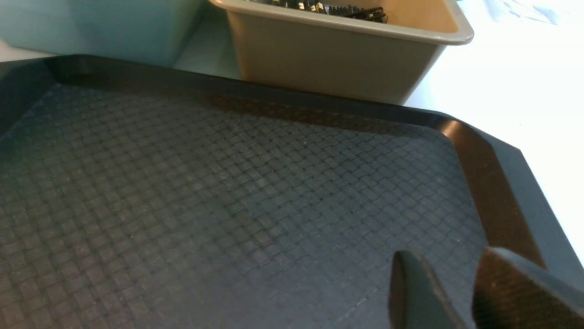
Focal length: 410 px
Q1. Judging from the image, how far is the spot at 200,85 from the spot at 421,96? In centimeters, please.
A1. Somewhere around 22.2cm.

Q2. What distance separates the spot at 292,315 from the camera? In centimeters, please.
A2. The spot at 292,315 sits about 22.6cm away.

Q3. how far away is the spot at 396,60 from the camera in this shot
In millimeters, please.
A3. The depth is 352mm.

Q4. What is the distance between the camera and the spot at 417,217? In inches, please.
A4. I'd say 11.5in.

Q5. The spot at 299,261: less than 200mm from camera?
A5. No

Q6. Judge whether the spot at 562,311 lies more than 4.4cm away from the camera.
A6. Yes

